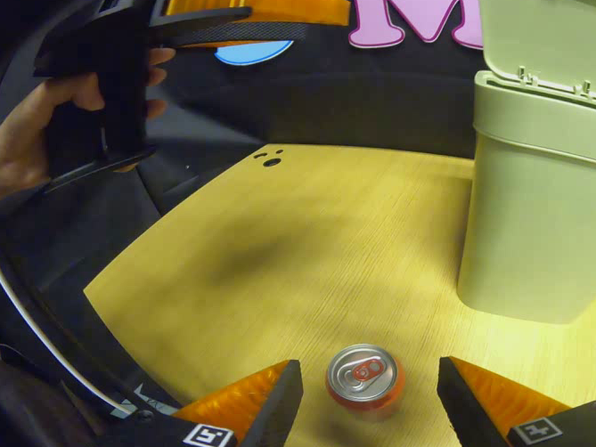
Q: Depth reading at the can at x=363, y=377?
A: It's 16.3 cm away.
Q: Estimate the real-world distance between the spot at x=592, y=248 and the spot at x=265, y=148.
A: The distance is about 91.3 cm.
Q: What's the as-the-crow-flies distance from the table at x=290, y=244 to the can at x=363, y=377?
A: I'd say 33.6 cm.
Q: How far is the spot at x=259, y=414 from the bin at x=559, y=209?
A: Straight line: 24.3 cm.
